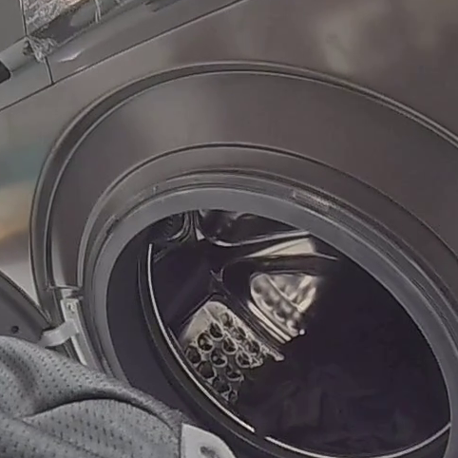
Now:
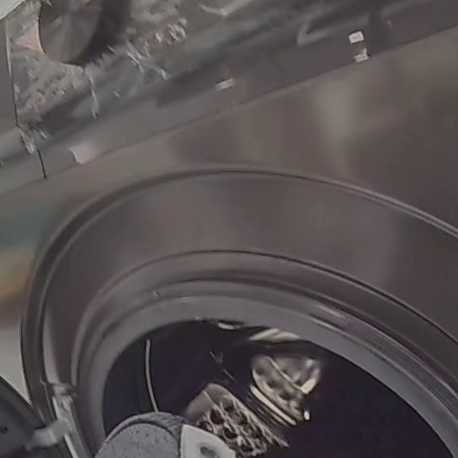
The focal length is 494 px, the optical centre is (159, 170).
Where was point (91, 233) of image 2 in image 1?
[95, 135]
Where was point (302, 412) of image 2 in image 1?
[298, 329]
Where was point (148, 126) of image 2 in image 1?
[147, 29]
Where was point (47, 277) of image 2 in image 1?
[54, 182]
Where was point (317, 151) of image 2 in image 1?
[299, 47]
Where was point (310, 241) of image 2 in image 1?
[293, 133]
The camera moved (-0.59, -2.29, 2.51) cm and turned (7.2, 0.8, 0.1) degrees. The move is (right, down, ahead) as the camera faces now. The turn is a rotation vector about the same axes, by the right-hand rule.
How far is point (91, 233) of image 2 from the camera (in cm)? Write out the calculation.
In image 1: (95, 135)
Lens distortion: small
Without the rotation = (95, 135) rotated by (-7.2, -0.8, -0.1) degrees = (88, 197)
Parallax in y = 197 - 233 = -36 px
Pixels from centre = 197 - 170 = 27 px
Depth = (focal length * move down - pixels from centre * move ahead) / parallax = (494 * (-2.29) - 27 * 2.51) / (-36) = (-1131.26 - 67.77) / (-36) = -1199.03 / (-36) = 33.3 cm
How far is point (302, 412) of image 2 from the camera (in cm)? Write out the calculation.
In image 1: (298, 329)
Lens distortion: too large to triangulate
Estimated depth ≈ 58.0 cm
